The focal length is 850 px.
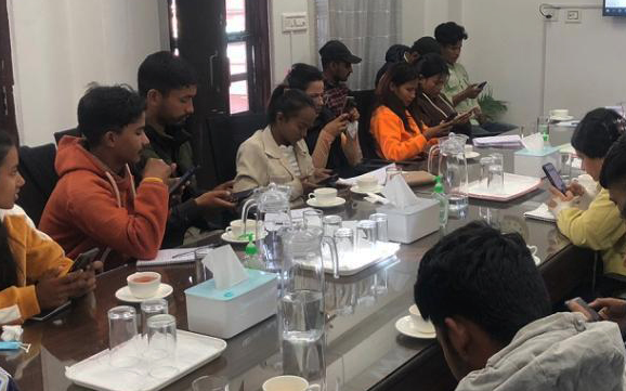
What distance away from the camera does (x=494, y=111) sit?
6.70m

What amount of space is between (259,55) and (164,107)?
82.4 inches

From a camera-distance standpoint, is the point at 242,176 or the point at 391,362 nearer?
the point at 391,362

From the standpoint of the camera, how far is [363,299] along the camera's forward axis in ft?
6.83

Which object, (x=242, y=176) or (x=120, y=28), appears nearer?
(x=242, y=176)

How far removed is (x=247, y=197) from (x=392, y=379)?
1.53m

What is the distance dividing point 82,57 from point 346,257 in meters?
2.36

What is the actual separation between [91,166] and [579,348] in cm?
186

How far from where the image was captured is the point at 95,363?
1.72 metres

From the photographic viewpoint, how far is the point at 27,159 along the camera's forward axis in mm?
2993

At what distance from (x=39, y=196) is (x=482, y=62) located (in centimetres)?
462

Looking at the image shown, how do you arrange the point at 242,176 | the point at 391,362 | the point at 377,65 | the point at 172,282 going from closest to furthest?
the point at 391,362 → the point at 172,282 → the point at 242,176 → the point at 377,65

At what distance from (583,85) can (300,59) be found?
2.32 meters

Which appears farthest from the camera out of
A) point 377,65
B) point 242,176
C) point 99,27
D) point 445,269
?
point 377,65

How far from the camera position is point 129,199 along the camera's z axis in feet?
8.80

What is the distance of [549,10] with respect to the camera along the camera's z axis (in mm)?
6428

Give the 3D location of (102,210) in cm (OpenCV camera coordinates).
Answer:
(-58, 4, 244)

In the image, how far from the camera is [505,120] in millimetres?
6798

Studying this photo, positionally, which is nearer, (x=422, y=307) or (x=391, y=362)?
(x=422, y=307)

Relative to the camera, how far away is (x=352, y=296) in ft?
6.92

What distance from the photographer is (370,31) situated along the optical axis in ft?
19.4

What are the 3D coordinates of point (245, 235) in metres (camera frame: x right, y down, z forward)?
(-0.20, 0.12, 2.54)

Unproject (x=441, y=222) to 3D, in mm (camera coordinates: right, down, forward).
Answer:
(407, 85, 2682)
